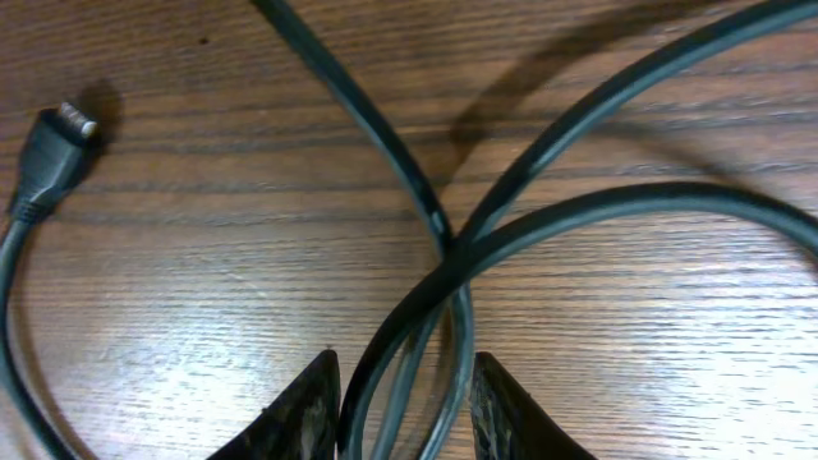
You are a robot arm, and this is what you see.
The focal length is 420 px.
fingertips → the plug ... 11.8 centimetres
